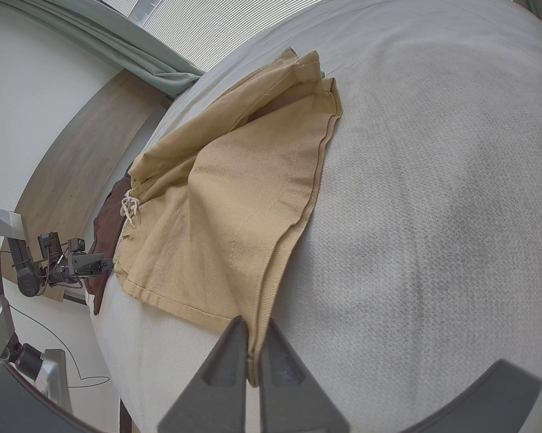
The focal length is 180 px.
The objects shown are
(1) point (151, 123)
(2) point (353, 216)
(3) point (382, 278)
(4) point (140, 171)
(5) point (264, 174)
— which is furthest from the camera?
(1) point (151, 123)

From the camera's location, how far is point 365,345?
2.53 inches

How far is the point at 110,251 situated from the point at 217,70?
34.29 inches

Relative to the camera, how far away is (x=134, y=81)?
0.876m

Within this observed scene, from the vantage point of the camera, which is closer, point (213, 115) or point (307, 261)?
point (307, 261)

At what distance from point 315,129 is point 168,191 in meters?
0.211

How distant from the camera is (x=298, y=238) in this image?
0.099 m

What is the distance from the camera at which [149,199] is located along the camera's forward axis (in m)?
0.279

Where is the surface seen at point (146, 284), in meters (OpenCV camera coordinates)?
(-0.131, 0.072, 0.157)

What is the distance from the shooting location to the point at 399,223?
79 millimetres

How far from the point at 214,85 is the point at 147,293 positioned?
0.596 meters

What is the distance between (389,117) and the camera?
0.340 ft

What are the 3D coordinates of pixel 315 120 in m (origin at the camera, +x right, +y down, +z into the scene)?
(0.035, -0.074, 0.130)

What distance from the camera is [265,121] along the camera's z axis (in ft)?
0.482

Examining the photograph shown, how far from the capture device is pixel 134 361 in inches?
5.88

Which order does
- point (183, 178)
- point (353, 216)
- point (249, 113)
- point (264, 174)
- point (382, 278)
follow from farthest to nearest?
point (183, 178) > point (249, 113) > point (264, 174) > point (353, 216) > point (382, 278)

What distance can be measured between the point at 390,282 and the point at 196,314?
12.6cm

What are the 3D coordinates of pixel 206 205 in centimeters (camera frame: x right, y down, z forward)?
(-4.4, -0.8, 11.9)

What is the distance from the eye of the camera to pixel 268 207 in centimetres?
11.0

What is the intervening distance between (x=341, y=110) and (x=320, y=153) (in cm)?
4.4

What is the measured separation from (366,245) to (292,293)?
47 mm

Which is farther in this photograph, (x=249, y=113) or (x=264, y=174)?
(x=249, y=113)

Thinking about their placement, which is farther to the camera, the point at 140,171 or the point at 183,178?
the point at 140,171
